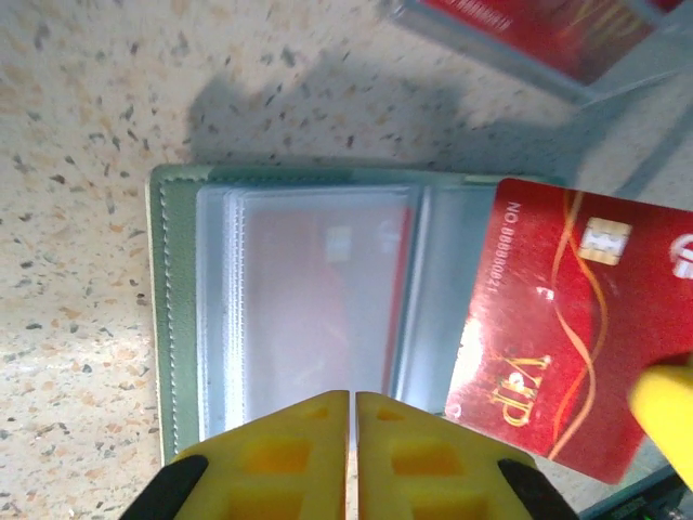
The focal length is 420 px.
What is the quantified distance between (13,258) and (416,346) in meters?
0.12

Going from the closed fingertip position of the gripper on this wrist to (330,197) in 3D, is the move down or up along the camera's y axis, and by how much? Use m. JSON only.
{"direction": "up", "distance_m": 0.051}

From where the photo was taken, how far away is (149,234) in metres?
0.10

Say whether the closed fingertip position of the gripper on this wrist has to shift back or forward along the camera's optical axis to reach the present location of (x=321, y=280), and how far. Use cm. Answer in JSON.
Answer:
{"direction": "forward", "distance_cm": 3.0}

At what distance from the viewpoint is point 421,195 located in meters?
0.14

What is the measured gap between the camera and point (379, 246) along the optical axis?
13.0 centimetres

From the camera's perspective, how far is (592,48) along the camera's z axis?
140 mm

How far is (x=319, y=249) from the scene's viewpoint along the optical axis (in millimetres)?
120

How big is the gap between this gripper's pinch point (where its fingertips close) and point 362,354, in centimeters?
4.7

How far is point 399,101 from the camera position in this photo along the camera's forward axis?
0.13 m

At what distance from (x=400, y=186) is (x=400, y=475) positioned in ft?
0.28

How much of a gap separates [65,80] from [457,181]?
11.4 cm

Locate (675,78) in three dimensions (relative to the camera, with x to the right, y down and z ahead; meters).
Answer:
(0.158, -0.087, 0.200)

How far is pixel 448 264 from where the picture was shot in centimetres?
15.4

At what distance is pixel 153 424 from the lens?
4.91 inches

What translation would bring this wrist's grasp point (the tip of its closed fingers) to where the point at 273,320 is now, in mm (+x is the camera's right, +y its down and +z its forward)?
(-22, -17, 26)

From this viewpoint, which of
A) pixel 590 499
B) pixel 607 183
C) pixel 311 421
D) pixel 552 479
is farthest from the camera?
pixel 590 499

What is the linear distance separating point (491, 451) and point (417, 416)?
15 millimetres

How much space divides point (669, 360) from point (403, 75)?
0.352 ft

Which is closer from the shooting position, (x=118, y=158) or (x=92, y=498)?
(x=118, y=158)

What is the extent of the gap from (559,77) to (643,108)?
2.82 inches

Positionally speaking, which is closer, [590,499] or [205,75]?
[205,75]

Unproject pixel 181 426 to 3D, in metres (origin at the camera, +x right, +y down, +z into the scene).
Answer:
(-0.048, 0.048, 0.121)

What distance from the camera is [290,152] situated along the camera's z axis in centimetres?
12.0

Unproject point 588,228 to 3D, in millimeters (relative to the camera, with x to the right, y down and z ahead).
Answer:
(61, -8, 105)

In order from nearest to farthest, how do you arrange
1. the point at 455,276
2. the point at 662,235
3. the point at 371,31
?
the point at 662,235 → the point at 371,31 → the point at 455,276

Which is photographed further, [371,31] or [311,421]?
[371,31]
